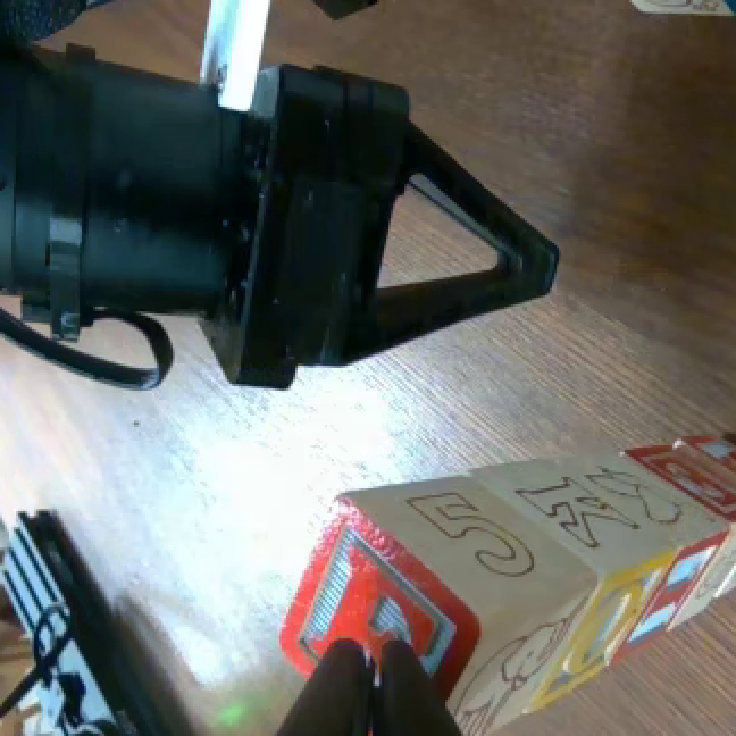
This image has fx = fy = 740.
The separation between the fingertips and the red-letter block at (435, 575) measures 0.015 metres.
